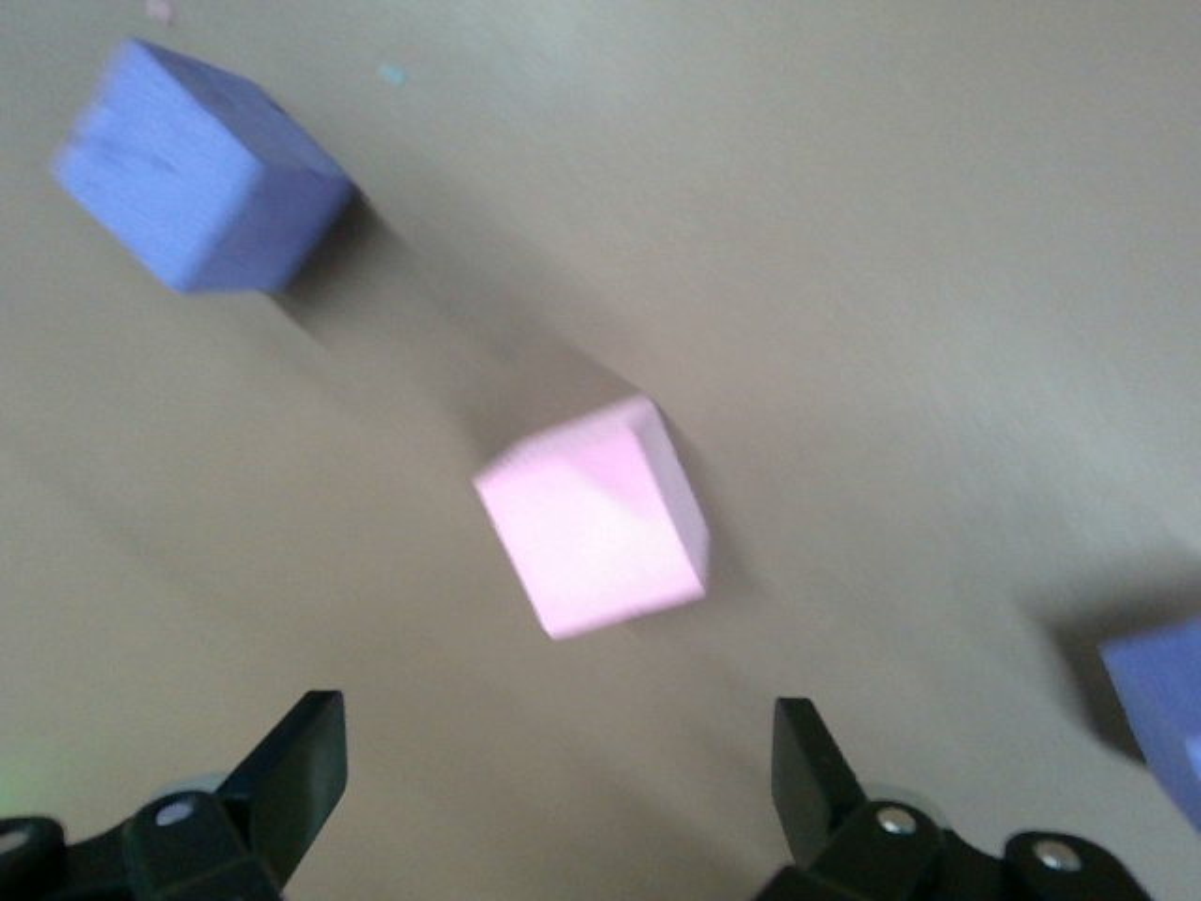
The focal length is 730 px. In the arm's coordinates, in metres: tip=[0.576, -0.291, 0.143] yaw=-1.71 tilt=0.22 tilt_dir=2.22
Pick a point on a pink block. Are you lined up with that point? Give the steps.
Pink block: pixel (590, 502)
Where the gripper would land: (614, 584)
Offset right in the picture ≈ -0.009 m
Offset up in the picture ≈ 0.028 m
Picture right, in the arm's axes = (cos(yaw), sin(yaw)) = (cos(-1.71), sin(-1.71)) = (-0.139, -0.990)
Picture up, in the arm's axes = (-sin(yaw), cos(yaw)) = (0.990, -0.139)
Move = offset right × picture right + offset up × picture up = -0.009 × (-0.139, -0.990) + 0.028 × (0.990, -0.139) = (0.029, 0.005) m
Goal = tip + move = (0.576, -0.291) + (0.029, 0.005) = (0.605, -0.286) m
Distance to move = √(0.029² + 0.005²) = 0.029 m
Lined up (within 0.02 m)? 0.029 ≥ 0.02, so no
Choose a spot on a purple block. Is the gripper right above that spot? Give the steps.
Purple block: pixel (184, 160)
Where the gripper would land: (614, 584)
Offset right in the picture ≈ -0.136 m
Offset up in the picture ≈ 0.140 m
Picture right, in the arm's axes = (cos(yaw), sin(yaw)) = (cos(-1.71), sin(-1.71)) = (-0.139, -0.990)
Picture up, in the arm's axes = (-sin(yaw), cos(yaw)) = (0.990, -0.139)
Move = offset right × picture right + offset up × picture up = -0.136 × (-0.139, -0.990) + 0.140 × (0.990, -0.139) = (0.158, 0.115) m
Goal = tip + move = (0.576, -0.291) + (0.158, 0.115) = (0.734, -0.176) m
Distance to move = √(0.158² + 0.115²) = 0.195 m
Lined up (within 0.02 m)? 0.195 ≥ 0.02, so no
